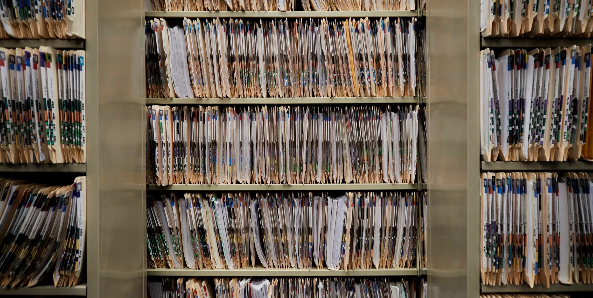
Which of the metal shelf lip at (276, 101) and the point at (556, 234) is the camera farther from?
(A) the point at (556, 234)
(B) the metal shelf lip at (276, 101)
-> (B)
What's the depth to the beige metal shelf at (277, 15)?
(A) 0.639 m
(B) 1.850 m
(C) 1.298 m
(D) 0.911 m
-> (C)
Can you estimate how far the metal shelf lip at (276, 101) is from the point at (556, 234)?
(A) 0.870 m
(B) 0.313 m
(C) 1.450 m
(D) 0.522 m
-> (A)
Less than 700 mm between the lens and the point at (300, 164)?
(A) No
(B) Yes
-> (A)
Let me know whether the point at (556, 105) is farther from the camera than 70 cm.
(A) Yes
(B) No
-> (A)
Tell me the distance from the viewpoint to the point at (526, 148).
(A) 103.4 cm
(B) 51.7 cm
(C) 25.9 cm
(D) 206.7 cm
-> (A)
